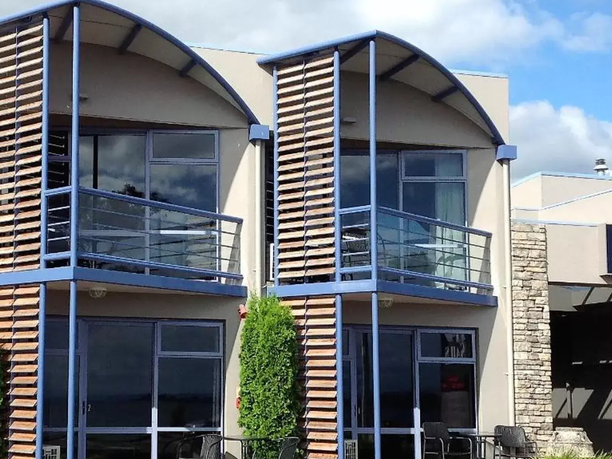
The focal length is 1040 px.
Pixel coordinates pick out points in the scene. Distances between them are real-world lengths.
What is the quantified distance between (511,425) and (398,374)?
200 centimetres

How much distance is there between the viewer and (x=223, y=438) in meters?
14.4

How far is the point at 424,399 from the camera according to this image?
1679 cm

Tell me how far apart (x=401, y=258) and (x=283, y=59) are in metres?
3.51

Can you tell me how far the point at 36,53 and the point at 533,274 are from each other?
28.9 feet

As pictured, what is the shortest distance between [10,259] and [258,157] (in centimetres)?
444

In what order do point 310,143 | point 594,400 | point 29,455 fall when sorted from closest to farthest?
point 29,455
point 310,143
point 594,400

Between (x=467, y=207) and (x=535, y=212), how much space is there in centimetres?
1067

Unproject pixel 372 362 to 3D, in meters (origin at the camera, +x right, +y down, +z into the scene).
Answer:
(1.02, 2.05, 16.13)

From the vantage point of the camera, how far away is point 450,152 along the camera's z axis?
1795 centimetres

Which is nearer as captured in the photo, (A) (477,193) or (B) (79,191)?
(B) (79,191)

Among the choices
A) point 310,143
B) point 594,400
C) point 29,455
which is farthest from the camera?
point 594,400

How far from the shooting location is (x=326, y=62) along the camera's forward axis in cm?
1558

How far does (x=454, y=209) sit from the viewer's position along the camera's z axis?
1783cm

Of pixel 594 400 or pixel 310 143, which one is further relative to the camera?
pixel 594 400

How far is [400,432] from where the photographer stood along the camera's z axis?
648 inches

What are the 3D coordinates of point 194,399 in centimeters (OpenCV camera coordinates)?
(-167, 255, 1544)

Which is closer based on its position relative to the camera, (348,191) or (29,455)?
(29,455)

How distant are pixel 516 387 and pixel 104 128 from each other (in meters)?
7.82

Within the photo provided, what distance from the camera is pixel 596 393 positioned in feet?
80.2

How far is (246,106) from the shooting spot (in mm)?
16164

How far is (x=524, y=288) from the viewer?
689 inches

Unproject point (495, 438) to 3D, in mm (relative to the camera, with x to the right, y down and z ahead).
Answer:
(2996, 3315, 16656)
